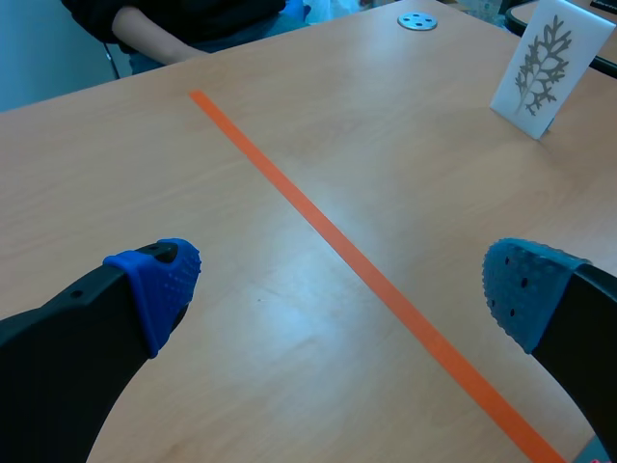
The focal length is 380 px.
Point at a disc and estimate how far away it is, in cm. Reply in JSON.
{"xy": [416, 20], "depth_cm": 73.9}
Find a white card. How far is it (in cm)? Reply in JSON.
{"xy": [540, 67], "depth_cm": 47.0}
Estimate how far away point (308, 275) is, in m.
0.36
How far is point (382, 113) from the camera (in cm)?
53.6
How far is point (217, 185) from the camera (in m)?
0.43
